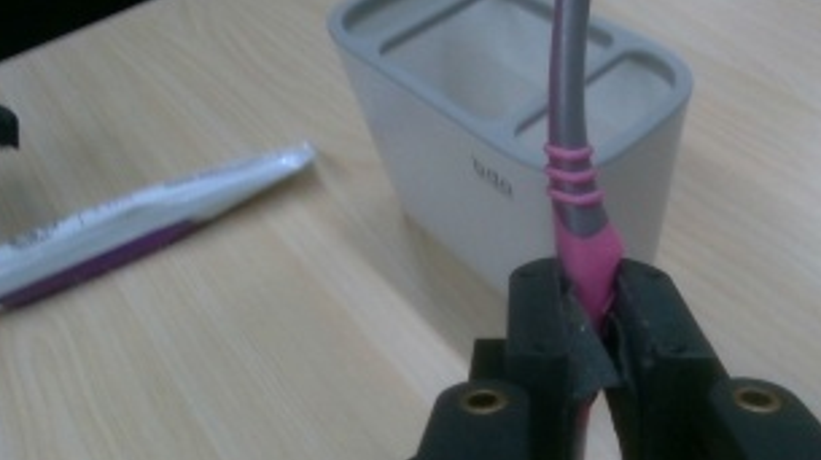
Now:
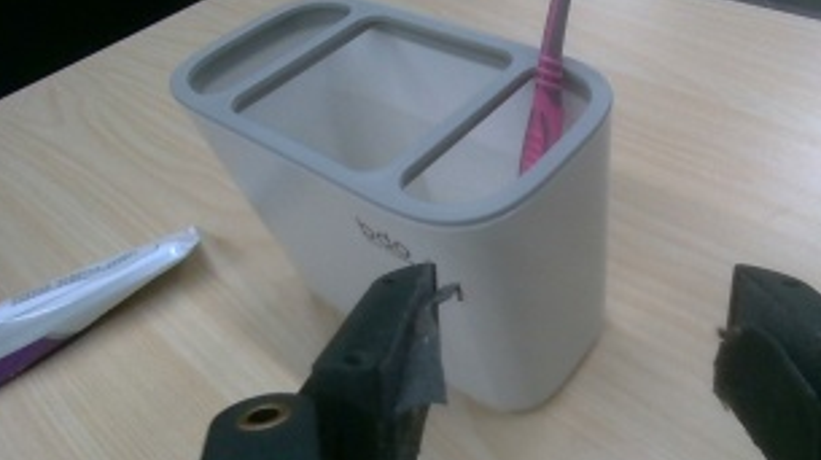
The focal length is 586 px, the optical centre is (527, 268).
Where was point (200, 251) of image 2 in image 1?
[312, 165]
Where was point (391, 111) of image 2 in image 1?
[497, 66]
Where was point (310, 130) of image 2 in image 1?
[429, 75]
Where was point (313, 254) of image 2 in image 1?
[418, 180]
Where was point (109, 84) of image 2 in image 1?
[233, 2]
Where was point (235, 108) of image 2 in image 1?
[380, 51]
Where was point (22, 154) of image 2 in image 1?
[160, 58]
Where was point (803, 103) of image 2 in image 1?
out of view
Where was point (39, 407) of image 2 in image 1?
[179, 274]
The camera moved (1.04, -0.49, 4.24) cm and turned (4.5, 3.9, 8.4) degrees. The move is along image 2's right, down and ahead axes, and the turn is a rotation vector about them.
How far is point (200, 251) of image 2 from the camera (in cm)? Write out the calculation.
In image 1: (312, 165)
Lens distortion: small
With the camera's turn undone = (312, 165) rotated by (-4.5, -3.9, -8.4) degrees = (258, 245)
Disparity in x = 258 − 200 = 58 px
Pixels from centre = 258 − 527 = -269 px
Depth = (focal length × move right − pixels from centre × move ahead) ÷ disparity = (586 × 1.04 − (-269) × 4.24) ÷ 58 = (609.44 − (-1140.56)) ÷ 58 = 1750 ÷ 58 = 30.2 cm
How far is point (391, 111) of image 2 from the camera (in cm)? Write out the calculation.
In image 1: (497, 66)
Lens distortion: small
With the camera's turn undone = (497, 66) rotated by (-4.5, -3.9, -8.4) degrees = (433, 124)
Disparity in x = 433 − 391 = 42 px
Pixels from centre = 433 − 527 = -94 px
Depth = (focal length × move right − pixels from centre × move ahead) ÷ disparity = (586 × 1.04 − (-94) × 4.24) ÷ 42 = (609.44 − (-398.56)) ÷ 42 = 1008 ÷ 42 = 24.0 cm
